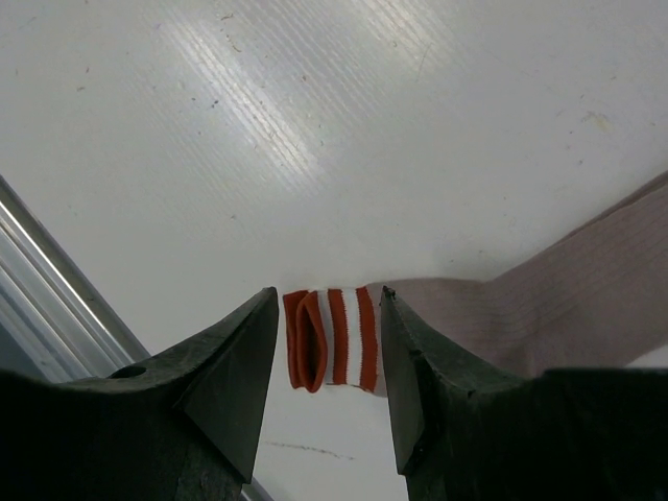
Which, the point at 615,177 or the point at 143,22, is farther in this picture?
the point at 143,22

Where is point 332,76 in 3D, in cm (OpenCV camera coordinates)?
(-0.6, -10.2, 24.3)

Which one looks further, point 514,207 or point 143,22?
point 143,22

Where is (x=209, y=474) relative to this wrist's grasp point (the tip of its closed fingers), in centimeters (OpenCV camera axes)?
(-2.0, 2.5, -7.1)

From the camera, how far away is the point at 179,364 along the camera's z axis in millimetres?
81

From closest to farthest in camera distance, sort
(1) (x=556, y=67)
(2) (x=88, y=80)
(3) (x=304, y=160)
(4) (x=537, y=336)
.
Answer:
1. (1) (x=556, y=67)
2. (4) (x=537, y=336)
3. (3) (x=304, y=160)
4. (2) (x=88, y=80)

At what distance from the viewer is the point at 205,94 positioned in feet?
0.87

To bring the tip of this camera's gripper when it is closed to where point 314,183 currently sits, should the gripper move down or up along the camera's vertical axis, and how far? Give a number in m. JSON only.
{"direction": "up", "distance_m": 0.060}

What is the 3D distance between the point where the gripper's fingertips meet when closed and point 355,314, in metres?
0.12

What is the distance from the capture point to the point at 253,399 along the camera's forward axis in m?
0.11

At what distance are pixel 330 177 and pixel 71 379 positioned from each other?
0.29 m

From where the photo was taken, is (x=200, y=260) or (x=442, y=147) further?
(x=200, y=260)

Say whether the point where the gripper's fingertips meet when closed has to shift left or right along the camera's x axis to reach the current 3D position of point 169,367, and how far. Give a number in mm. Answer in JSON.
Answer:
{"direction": "left", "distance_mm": 28}

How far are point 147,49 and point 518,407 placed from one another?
1.020ft

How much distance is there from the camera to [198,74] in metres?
0.27

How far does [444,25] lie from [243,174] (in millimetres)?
149

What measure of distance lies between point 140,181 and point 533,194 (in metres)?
0.26

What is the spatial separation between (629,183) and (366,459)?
0.24m

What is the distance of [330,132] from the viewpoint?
25.0 cm

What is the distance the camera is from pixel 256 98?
0.846 ft

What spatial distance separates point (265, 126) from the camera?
26.0 cm

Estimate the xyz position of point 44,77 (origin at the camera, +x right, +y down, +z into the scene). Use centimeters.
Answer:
(-21.8, -12.5, 29.6)

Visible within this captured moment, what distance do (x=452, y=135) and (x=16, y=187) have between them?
338 millimetres

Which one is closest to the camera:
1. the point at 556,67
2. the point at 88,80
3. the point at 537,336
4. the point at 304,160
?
the point at 556,67

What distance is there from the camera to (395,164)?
0.800ft

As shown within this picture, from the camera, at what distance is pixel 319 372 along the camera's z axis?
0.26m

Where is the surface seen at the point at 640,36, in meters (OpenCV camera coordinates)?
(0.146, -0.104, 0.199)
